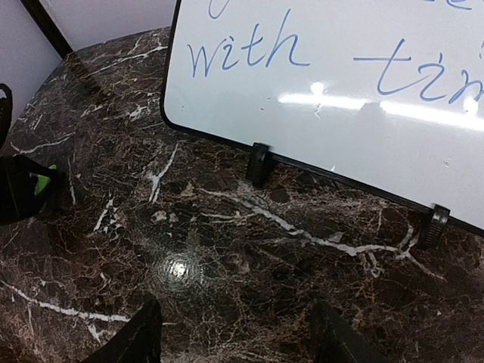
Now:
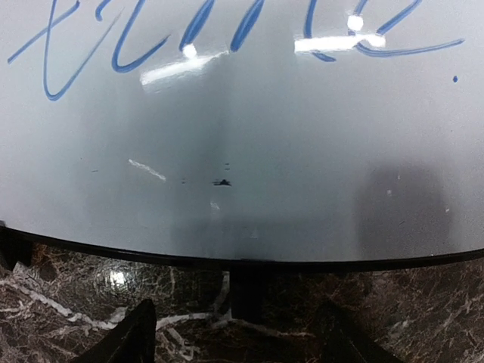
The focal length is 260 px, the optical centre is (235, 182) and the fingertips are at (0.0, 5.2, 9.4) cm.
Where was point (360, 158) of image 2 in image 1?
out of view
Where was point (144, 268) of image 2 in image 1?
[363, 211]
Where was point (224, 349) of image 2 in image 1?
[399, 274]
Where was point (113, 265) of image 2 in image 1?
[341, 204]
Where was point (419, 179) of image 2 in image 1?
out of view
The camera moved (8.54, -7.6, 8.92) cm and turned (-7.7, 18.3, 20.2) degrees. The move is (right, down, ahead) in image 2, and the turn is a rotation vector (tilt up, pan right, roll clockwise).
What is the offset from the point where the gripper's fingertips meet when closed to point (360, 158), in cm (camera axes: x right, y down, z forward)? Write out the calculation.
In image 1: out of view, so can't triangulate
Estimated depth ≈ 7.4 cm
Right of the camera ≈ 3.9 cm
Down from the camera ≈ -0.7 cm
Offset = (right, down, depth) − fingertips = (3.9, -0.7, 7.4) − (0.0, 5.2, 9.4) = (3.9, -5.9, -2.0) cm
Would closing now pinch that exact spot? no
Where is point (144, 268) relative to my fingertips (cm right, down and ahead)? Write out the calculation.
In image 1: (363, 211)
Lens distortion: too large to triangulate
Estimated depth ≈ 12.8 cm
Right of the camera ≈ -4.8 cm
Down from the camera ≈ 4.6 cm
Offset = (right, down, depth) − fingertips = (-4.8, 4.6, 12.8) − (0.0, 5.2, 9.4) = (-4.8, -0.6, 3.4) cm
Would closing now pinch that exact spot? no
